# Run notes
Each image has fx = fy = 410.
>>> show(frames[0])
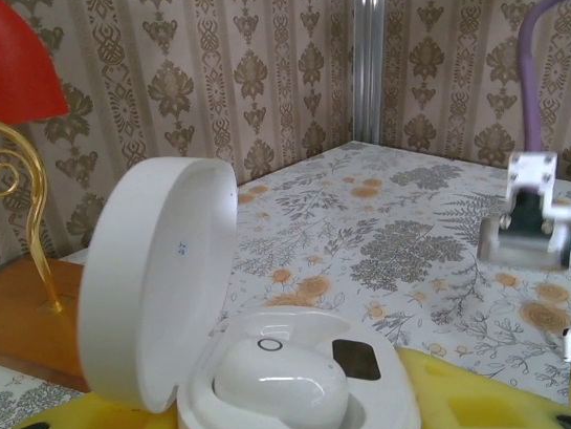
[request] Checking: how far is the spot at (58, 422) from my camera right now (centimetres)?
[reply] It's 6.2 centimetres away.
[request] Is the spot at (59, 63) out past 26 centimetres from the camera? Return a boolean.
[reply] True
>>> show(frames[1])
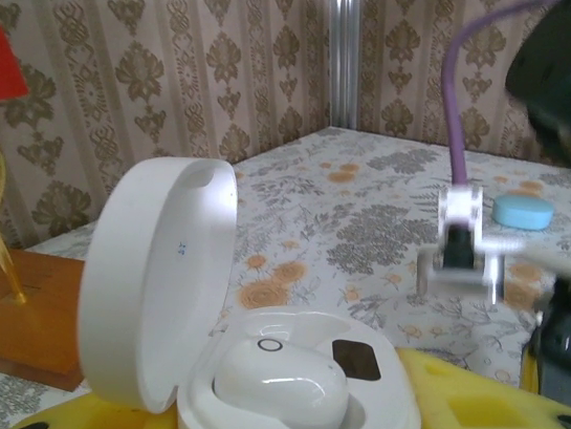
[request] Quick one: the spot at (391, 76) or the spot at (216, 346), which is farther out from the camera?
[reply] I think the spot at (391, 76).
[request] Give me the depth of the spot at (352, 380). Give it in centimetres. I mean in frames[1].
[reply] The spot at (352, 380) sits about 6.8 centimetres away.
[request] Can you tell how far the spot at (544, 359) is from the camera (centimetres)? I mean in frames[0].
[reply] 29.7 centimetres or so.
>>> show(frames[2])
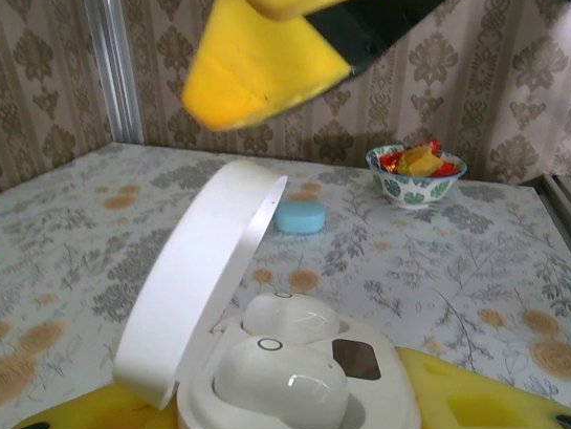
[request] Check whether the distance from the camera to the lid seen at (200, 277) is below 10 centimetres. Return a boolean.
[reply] True
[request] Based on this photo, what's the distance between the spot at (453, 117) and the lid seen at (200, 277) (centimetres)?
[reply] Around 63.7 centimetres.
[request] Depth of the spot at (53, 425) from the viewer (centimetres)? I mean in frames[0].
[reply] The camera is 6.1 centimetres from the spot at (53, 425).
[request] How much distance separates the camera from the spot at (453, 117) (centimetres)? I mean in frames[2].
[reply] I'd estimate 61.7 centimetres.
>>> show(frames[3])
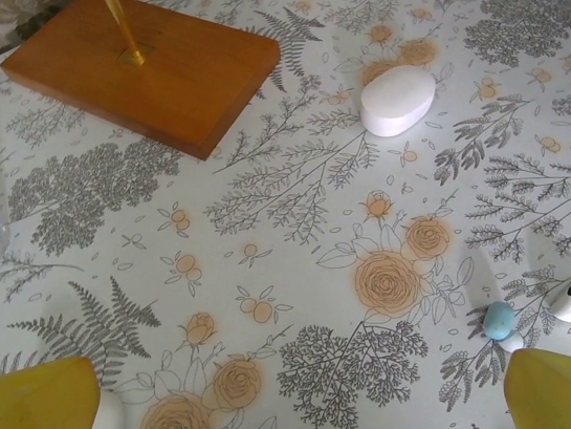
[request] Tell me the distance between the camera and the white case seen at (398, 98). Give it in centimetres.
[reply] 28.7 centimetres from the camera.
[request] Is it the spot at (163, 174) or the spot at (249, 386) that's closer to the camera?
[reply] I'd say the spot at (249, 386).
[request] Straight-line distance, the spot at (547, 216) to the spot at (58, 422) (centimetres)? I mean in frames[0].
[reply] Estimated: 20.5 centimetres.
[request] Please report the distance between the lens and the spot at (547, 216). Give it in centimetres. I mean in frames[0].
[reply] That's 18.8 centimetres.
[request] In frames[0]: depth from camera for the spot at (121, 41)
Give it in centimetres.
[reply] Approximately 48.5 centimetres.
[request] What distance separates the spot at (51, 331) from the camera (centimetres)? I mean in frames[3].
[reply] Roughly 25.3 centimetres.
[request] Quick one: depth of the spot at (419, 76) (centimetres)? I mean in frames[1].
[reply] It's 73.5 centimetres away.
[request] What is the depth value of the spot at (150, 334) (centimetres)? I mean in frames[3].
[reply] Roughly 24.6 centimetres from the viewpoint.
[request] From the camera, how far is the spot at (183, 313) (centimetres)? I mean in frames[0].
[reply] I'd say 7.4 centimetres.
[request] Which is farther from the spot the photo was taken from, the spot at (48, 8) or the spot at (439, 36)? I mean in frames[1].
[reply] Probably the spot at (439, 36).
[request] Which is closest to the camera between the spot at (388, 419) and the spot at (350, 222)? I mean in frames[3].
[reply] The spot at (388, 419), I think.
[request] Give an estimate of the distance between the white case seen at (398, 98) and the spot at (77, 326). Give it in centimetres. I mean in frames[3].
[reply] Approximately 26.0 centimetres.
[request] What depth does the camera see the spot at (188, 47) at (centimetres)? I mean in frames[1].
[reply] Approximately 56.8 centimetres.
